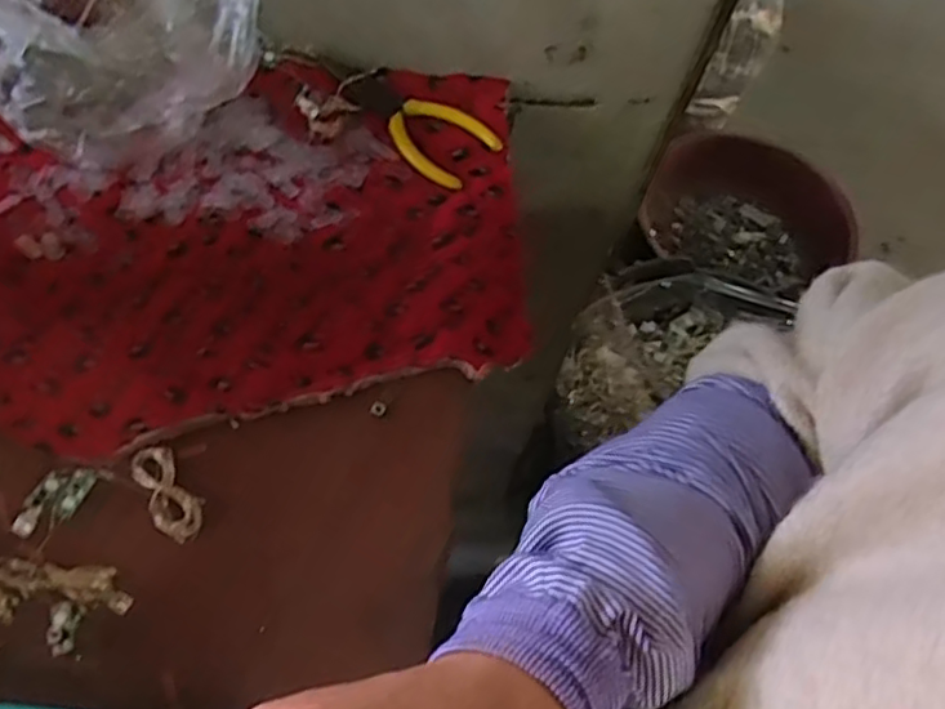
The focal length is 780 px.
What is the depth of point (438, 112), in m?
0.467
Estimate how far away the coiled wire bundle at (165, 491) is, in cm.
36.8
